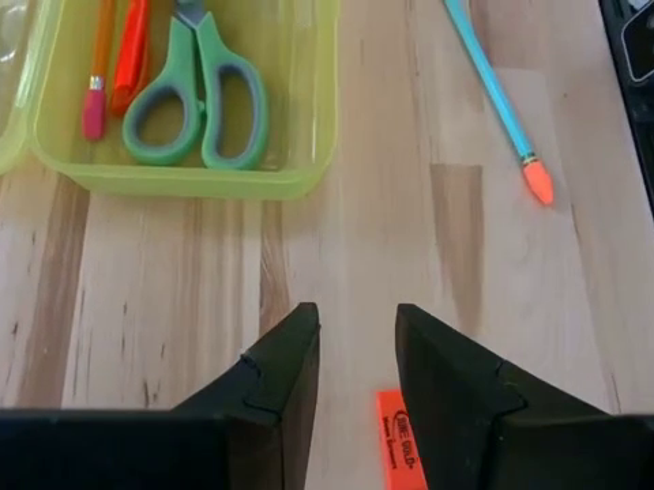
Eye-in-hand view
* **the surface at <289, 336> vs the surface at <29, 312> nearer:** surface at <289, 336>
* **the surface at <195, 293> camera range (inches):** 9
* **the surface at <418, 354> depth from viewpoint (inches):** 3
